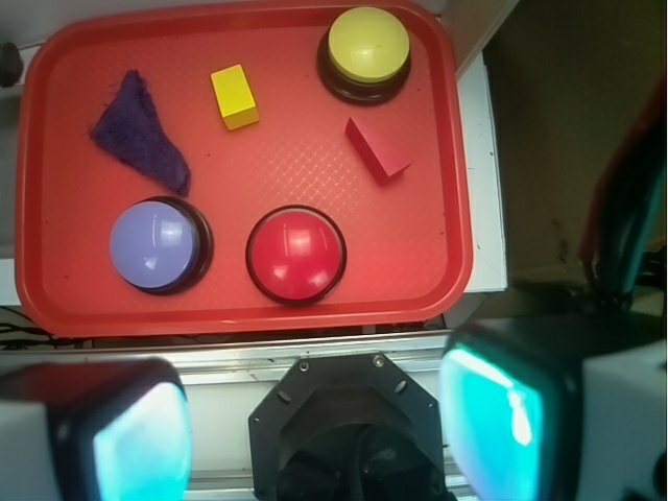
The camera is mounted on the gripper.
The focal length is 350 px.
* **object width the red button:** 3.3 inches.
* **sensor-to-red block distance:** 11.6 inches.
